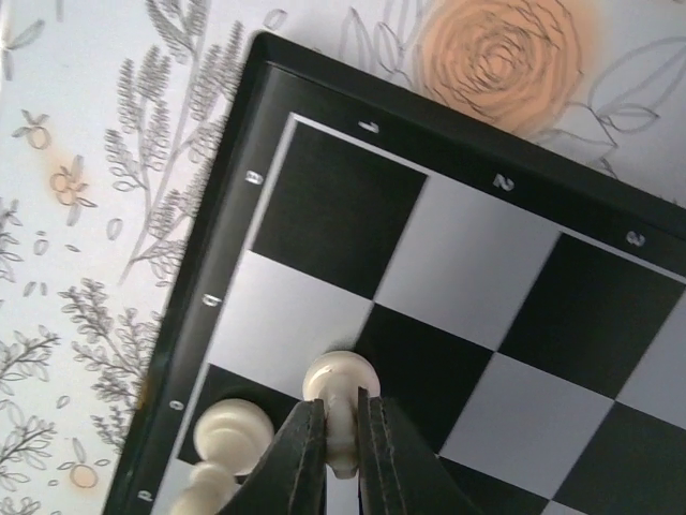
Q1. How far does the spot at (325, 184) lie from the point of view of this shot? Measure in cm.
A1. 10

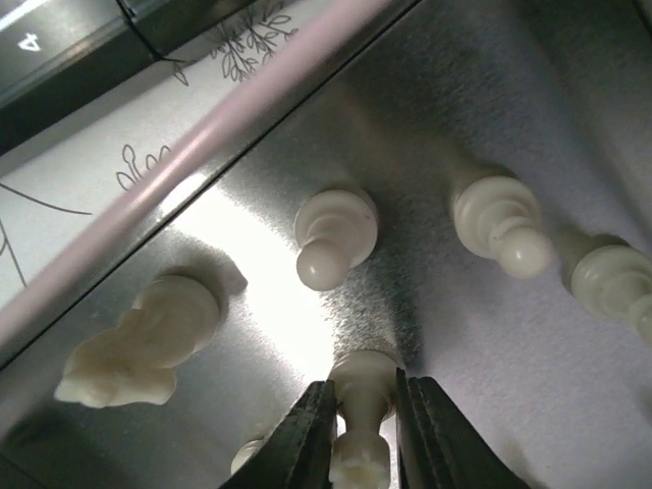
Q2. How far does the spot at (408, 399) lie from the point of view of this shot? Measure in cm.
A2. 8

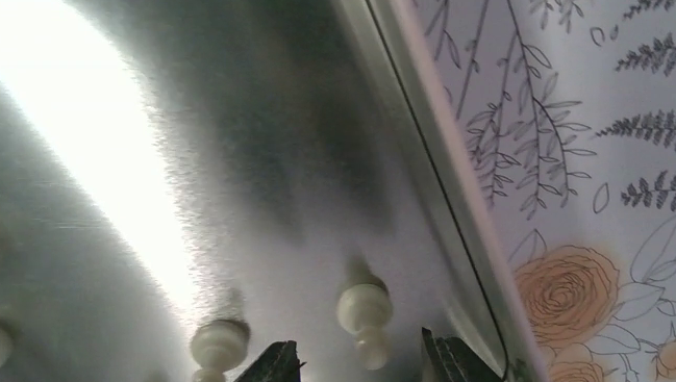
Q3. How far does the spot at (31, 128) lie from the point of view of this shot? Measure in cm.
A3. 11

